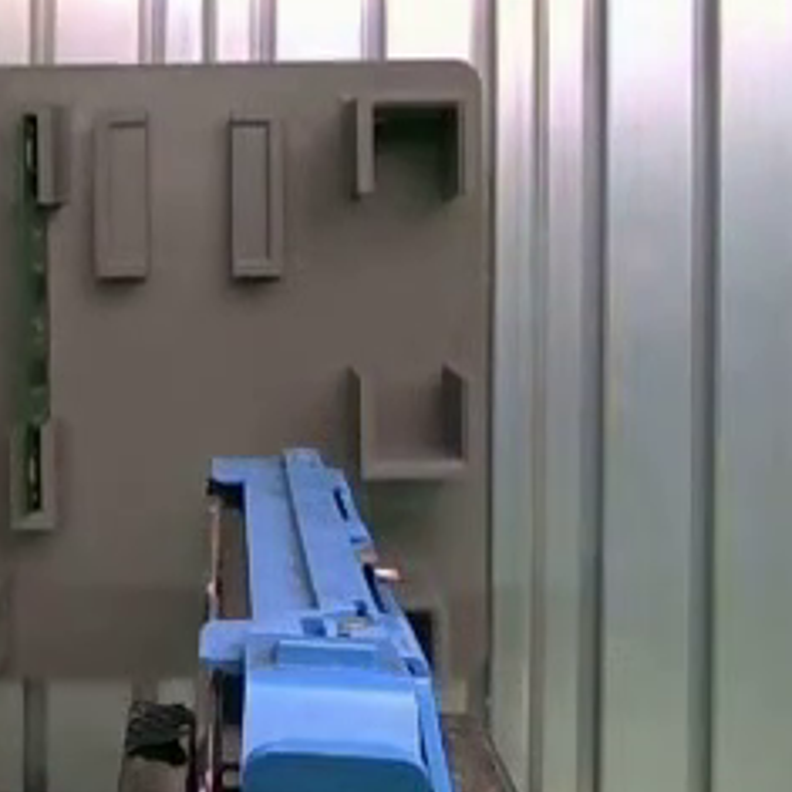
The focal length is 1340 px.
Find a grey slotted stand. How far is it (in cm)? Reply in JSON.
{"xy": [176, 267], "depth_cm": 46.6}
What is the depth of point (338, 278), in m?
0.467
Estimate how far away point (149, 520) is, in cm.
46.9
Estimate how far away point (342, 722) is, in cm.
12.2
